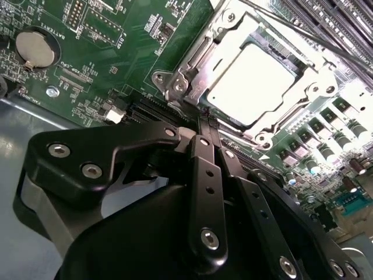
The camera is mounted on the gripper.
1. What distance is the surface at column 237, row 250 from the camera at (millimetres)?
72 mm.
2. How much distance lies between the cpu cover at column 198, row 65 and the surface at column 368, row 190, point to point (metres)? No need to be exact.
0.17 m.
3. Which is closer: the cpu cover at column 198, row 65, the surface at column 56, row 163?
The surface at column 56, row 163.
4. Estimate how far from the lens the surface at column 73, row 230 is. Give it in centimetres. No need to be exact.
6 cm.
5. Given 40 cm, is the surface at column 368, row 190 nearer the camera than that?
Yes.
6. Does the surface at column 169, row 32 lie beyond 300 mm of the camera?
No.
